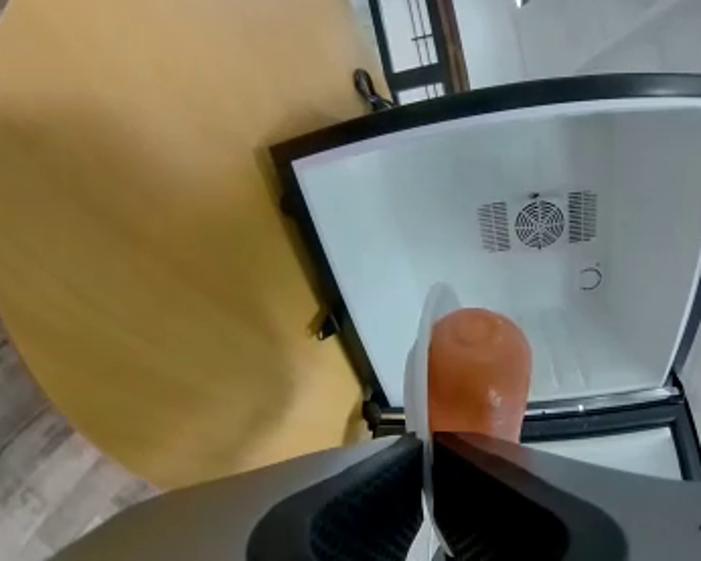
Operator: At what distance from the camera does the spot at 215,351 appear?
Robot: 0.258 metres
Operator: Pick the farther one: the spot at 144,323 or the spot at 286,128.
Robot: the spot at 286,128
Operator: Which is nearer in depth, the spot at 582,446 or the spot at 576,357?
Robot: the spot at 582,446
